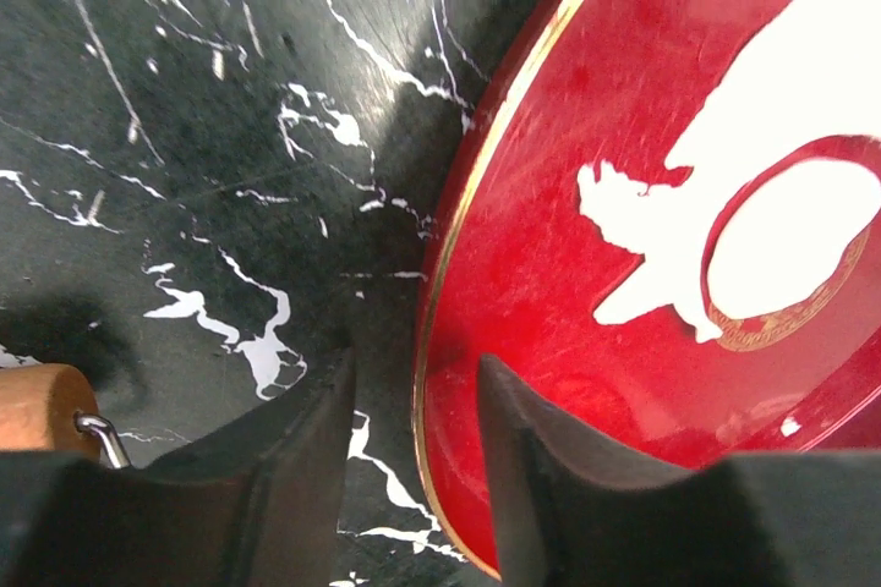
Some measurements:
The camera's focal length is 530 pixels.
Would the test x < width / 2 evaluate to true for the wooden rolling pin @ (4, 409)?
yes

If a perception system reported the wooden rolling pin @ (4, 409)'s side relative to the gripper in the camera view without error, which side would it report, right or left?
left

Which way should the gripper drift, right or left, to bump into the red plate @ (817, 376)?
right

